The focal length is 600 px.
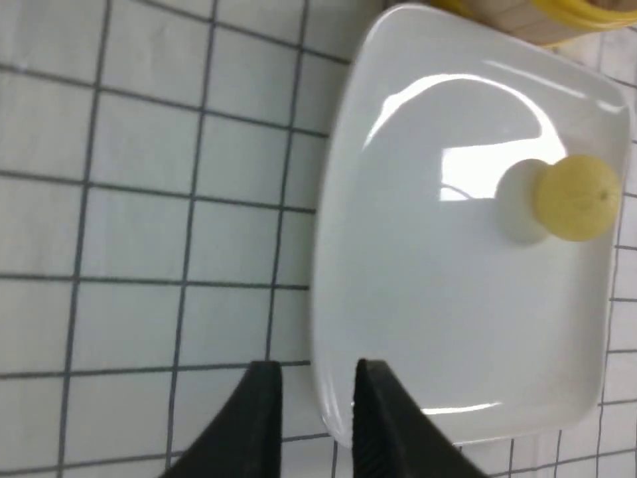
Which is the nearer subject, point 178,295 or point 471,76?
point 178,295

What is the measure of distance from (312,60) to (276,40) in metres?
0.02

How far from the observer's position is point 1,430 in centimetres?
24.4

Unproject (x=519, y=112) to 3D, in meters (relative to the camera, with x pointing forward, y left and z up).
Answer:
(0.388, -0.127, 0.080)

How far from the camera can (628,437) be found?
49.0 centimetres

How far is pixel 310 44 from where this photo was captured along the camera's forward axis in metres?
0.32

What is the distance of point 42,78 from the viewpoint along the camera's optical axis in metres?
0.25

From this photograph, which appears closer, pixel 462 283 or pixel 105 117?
pixel 105 117

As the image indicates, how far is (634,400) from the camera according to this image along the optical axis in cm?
49.2

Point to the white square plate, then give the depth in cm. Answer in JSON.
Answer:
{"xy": [431, 285], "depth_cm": 35.8}

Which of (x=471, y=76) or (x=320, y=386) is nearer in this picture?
(x=320, y=386)

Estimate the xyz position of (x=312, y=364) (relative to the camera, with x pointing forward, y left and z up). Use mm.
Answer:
(301, 3, -63)

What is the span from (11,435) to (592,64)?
44.0cm

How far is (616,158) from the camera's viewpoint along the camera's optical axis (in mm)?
425

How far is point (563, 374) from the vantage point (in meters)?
0.42

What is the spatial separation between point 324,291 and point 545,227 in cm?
17.3

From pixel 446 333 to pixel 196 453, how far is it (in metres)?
0.30

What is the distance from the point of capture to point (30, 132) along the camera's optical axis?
24.6 centimetres
